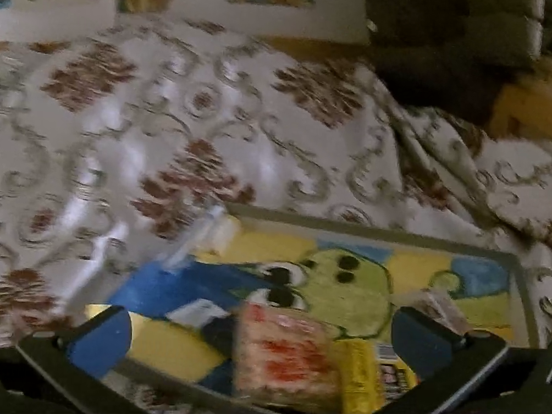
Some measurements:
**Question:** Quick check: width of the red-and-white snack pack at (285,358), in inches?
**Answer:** 2.8 inches

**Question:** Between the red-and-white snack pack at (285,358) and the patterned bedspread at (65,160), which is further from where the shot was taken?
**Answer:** the patterned bedspread

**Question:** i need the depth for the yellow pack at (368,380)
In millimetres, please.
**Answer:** 244 millimetres

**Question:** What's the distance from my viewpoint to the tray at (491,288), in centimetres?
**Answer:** 37.6 centimetres

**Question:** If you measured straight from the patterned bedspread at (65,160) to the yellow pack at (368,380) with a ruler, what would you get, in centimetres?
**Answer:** 45.6 centimetres

